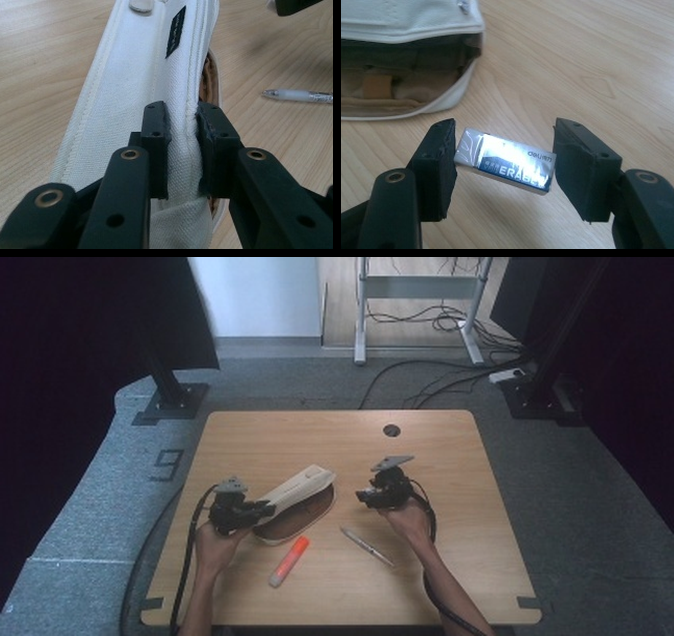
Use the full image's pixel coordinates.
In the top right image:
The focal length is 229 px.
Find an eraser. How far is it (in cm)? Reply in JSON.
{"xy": [506, 160], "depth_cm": 8.8}
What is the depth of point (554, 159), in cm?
8.8
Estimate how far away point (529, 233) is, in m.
0.140
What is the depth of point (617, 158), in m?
0.069
